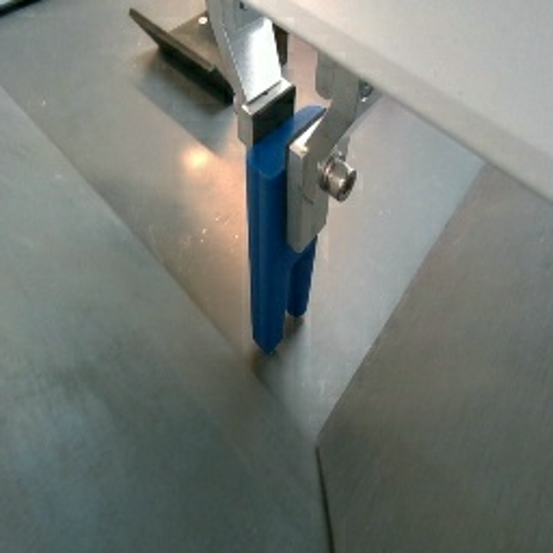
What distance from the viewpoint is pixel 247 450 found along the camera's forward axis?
14.3 centimetres

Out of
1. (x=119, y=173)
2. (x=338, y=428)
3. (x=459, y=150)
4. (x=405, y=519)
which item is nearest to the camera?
(x=405, y=519)

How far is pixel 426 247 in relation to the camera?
0.247 m

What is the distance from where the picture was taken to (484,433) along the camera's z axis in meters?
0.120

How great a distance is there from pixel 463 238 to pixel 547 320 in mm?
90

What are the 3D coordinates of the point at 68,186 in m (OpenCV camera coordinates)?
(-0.138, -0.046, 0.228)

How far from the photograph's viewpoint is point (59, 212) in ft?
0.643

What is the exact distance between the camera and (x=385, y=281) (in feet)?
0.761

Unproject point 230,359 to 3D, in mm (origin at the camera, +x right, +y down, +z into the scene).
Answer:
(-22, 34, 185)

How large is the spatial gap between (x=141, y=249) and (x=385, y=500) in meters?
0.176

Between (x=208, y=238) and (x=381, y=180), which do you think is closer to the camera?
(x=208, y=238)

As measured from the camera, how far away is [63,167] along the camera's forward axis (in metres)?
0.249

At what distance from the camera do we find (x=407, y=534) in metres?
0.113

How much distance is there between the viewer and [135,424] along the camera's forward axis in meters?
0.120

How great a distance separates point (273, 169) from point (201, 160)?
179 millimetres

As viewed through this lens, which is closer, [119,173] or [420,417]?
[420,417]

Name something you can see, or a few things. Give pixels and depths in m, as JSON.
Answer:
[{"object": "grey bench", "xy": [130, 411], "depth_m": 0.123}]

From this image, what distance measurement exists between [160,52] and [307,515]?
0.368 metres
